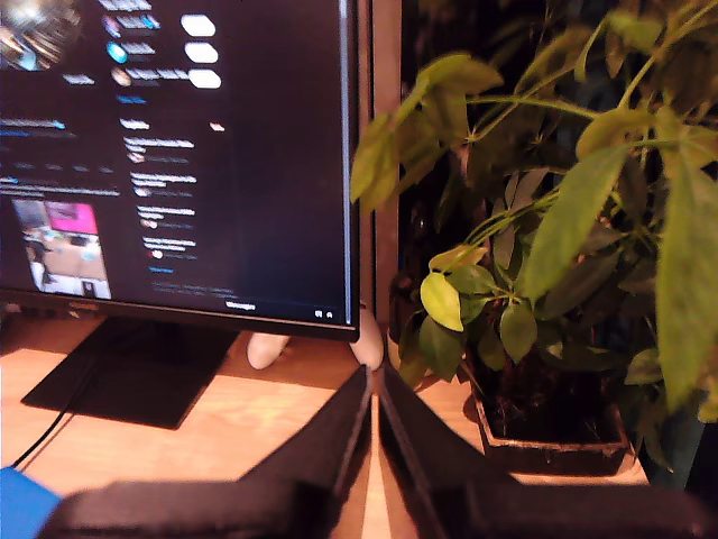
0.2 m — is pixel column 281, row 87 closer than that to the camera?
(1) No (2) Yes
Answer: 1
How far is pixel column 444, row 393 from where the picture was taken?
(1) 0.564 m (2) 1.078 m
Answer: 1
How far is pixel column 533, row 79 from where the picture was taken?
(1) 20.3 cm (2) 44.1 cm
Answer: 2
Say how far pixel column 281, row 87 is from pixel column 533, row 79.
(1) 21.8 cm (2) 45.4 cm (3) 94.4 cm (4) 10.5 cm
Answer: 1
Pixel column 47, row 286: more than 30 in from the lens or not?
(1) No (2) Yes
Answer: 1
